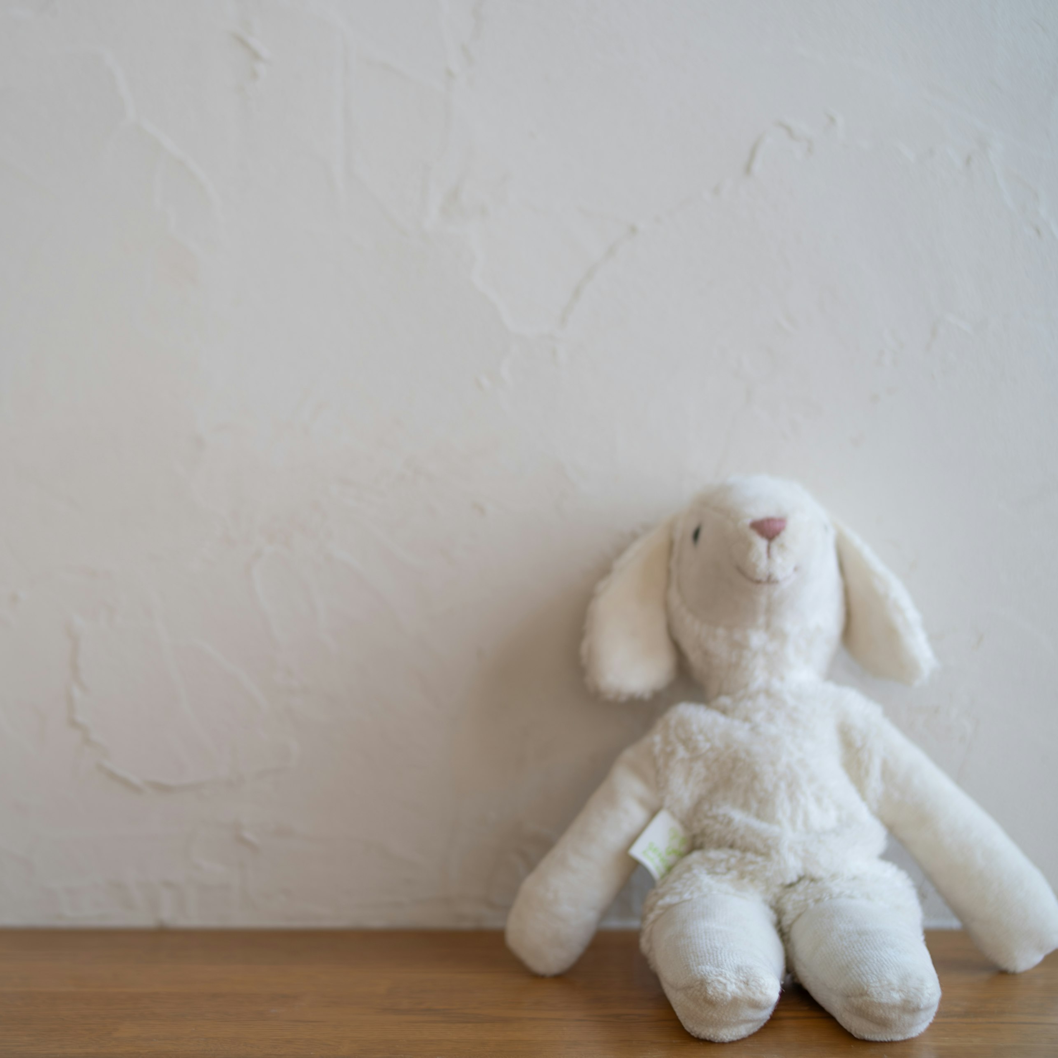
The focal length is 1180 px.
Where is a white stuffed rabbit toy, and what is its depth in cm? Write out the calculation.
Pixel: (775, 782)
Edges: (694, 501), (856, 1035)
Size in the image = sqrt((856 - 694)**2 + (1035 - 501)**2) = 558 px
Physical size ~ 24.0 cm
Depth = focal length * physical size / size in the image = 1180 * 24.0 / 558 = 50.8 cm
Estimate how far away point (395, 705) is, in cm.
57.2
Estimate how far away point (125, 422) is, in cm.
57.1
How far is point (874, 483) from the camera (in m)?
0.562
